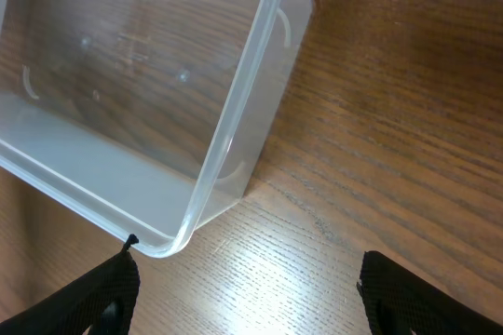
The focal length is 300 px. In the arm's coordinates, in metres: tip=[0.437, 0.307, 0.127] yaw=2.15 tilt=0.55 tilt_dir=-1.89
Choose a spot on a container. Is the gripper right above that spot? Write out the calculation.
Container: at (117, 92)
Where the gripper would land: (313, 212)
Offset right in the picture ≈ -0.180 m
Offset up in the picture ≈ 0.101 m
Picture right, in the arm's axes = (cos(yaw), sin(yaw)) = (cos(2.15), sin(2.15)) = (-0.547, 0.837)
Picture up, in the arm's axes = (-sin(yaw), cos(yaw)) = (-0.837, -0.547)
Move = offset right · picture right + offset up · picture up = -0.180 · (-0.547, 0.837) + 0.101 · (-0.837, -0.547) = (0.014, -0.206) m
Goal = tip + move = (0.437, 0.307) + (0.014, -0.206) = (0.451, 0.101) m
Distance to move = √(0.014² + (-0.206)²) = 0.206 m
Lined up (within 0.02 m)? 0.206 ≥ 0.02, so no
